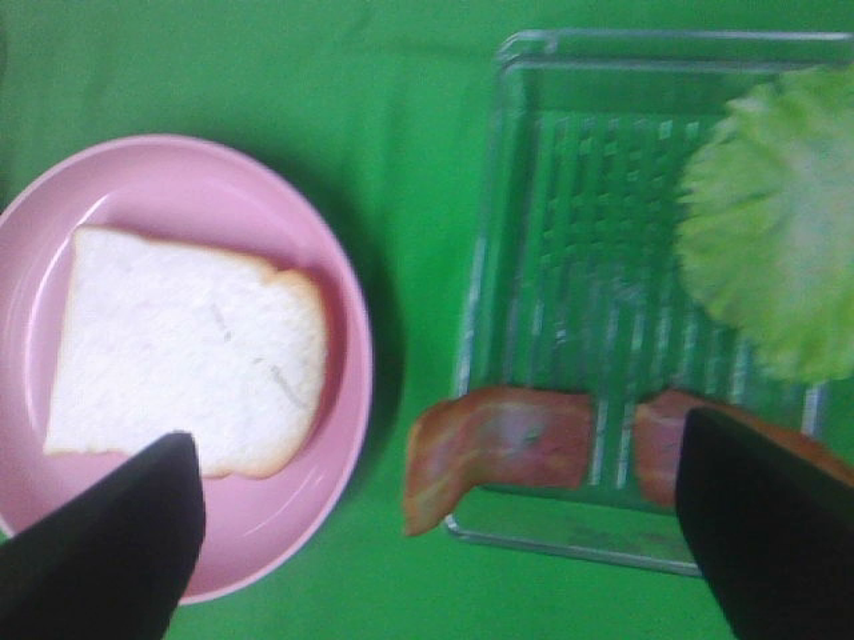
### For the plate at (174, 187), the stationary target, which direction must the bacon strip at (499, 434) be moved horizontally in the image?
left

### Do your fingertips sit left of the bread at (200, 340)?
No.

### hey, is the gripper to the right of the lettuce right now?
No.

